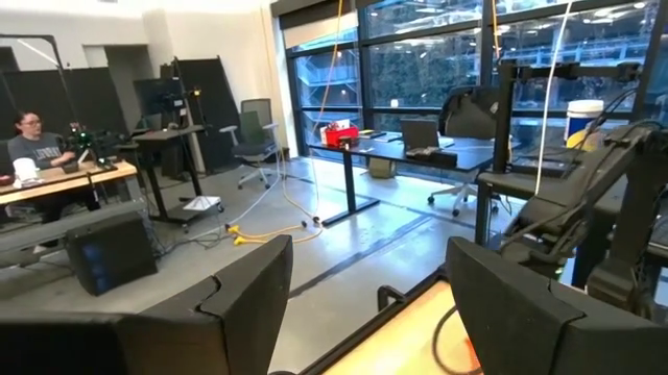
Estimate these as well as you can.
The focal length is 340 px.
Operator: Identify whichever of pixel 414,98 and pixel 541,76 lies farther from the camera. Answer in JSON.
Robot: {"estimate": "pixel 414,98"}
Operator: What distance is there between pixel 286,82 and pixel 293,152 (m)? Answer in JSON.
Robot: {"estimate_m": 1.14}
Operator: Which is at a greater distance from the camera, pixel 506,138 or pixel 238,38? Answer in JSON.
Robot: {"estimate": "pixel 238,38"}
Operator: How far off is pixel 293,152 from whoever took this picture (m)? Answer in JSON.
Robot: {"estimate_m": 5.75}
Operator: how far is it pixel 414,98 to pixel 506,138
(Unit: m) Answer in JSON.
Robot: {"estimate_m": 3.12}
Operator: Estimate the real-world distance between pixel 541,76 and pixel 363,72. (Unit: m) Answer in JSON.
Robot: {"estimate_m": 3.67}
